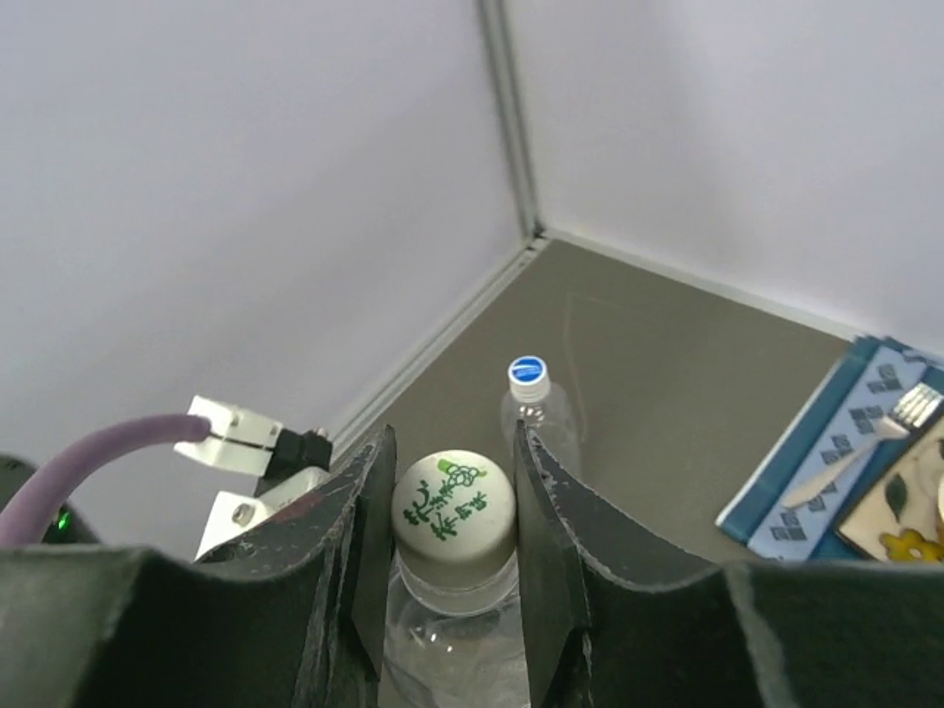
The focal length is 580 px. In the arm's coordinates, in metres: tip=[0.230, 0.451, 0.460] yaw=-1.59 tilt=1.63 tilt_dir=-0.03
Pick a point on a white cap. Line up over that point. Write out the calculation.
White cap: at (453, 500)
Where the gripper would land: below the image
Offset right in the image ≈ 0.000 m
Offset up in the image ≈ -0.022 m, ignoring height (the point only appears above the landing spot because of the viewpoint)
Image right, in the arm's axes = (cos(yaw), sin(yaw)) = (cos(-1.59), sin(-1.59)) = (-0.019, -1.000)
Image up, in the arm's axes = (-sin(yaw), cos(yaw)) = (1.000, -0.019)
Move = offset right × image right + offset up × image up = 0.000 × (-0.019, -1.000) + (-0.022) × (1.000, -0.019) = (-0.022, 0.000) m
New position = tip + move = (0.230, 0.451) + (-0.022, 0.000) = (0.208, 0.451) m
Distance to move = √((-0.022)² + 0.000²) = 0.022 m
Lined up before moving (within 0.02 m)? 0.022 ≥ 0.02, so no
